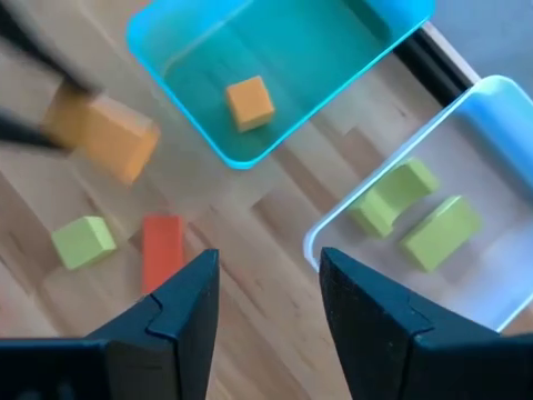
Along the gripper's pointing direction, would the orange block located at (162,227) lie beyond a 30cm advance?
no

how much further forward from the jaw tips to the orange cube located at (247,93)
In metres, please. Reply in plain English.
Measured along the approach axis, the fingertips are short of the orange cube located at (247,93) by 0.188m.

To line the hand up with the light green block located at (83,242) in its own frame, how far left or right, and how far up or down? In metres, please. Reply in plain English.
In the tool frame, pointing the fingers straight at the light green block located at (83,242) calls for a shift of 0.124m to the left and 0.063m down.

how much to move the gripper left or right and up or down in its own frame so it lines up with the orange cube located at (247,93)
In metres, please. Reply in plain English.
The in-plane displacement from the gripper axis to the orange cube located at (247,93) amounts to 0.006m to the left and 0.036m up.

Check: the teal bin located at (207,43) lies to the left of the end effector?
yes

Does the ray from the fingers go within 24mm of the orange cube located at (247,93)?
no

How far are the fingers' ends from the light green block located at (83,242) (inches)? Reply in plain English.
Measured from the fingertips, the light green block located at (83,242) is 7.7in away.

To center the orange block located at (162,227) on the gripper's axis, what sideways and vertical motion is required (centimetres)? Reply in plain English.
Aligning the claw with the orange block located at (162,227) in the end effector's frame takes 7.1cm to the left and 6.0cm down.

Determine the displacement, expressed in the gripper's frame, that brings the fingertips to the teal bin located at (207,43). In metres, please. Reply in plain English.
The TCP reaches the teal bin located at (207,43) after a tool-frame translation of 0.040m to the left, 0.074m up and 0.240m forward.

